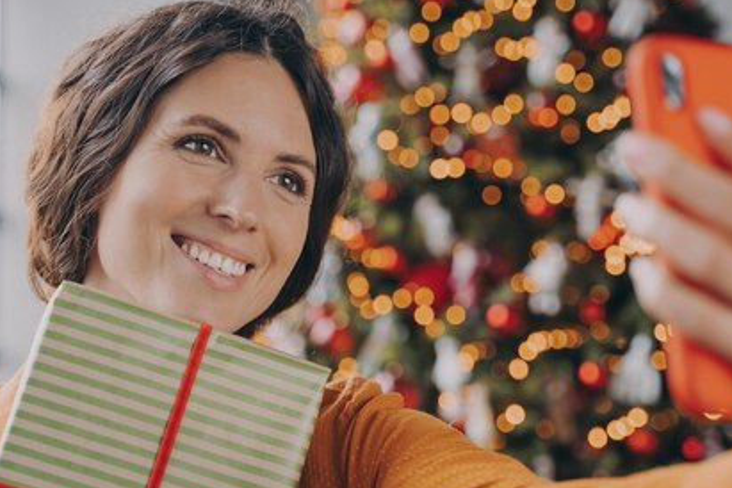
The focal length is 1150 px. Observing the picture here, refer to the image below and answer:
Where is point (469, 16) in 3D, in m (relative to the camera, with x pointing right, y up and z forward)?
(0.28, 0.61, 3.11)

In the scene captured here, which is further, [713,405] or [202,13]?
[202,13]

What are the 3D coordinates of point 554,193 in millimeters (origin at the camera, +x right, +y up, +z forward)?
(482, 129, 2935)

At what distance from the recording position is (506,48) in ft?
9.98

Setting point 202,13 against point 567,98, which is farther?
point 567,98

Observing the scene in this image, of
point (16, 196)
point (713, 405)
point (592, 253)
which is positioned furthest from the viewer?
point (16, 196)

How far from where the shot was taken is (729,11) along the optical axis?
3672 mm

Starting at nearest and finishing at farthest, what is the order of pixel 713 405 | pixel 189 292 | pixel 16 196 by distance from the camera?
pixel 713 405
pixel 189 292
pixel 16 196

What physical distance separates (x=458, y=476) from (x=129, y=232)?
0.50m

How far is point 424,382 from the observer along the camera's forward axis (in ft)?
9.94

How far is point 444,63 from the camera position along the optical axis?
3154mm

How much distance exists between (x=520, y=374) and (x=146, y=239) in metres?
1.78

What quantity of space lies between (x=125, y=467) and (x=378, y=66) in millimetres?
2412

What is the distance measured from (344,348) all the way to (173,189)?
1967mm

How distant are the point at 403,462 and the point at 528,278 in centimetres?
193

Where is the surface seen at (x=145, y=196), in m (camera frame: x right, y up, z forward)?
(-0.24, 0.05, 1.25)

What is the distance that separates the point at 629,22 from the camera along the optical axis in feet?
9.78

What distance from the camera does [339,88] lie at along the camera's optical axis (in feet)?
10.7

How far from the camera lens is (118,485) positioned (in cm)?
90

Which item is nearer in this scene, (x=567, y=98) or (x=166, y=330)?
(x=166, y=330)

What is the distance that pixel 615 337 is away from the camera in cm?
282

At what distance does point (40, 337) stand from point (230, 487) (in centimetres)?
19

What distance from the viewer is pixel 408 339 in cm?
310
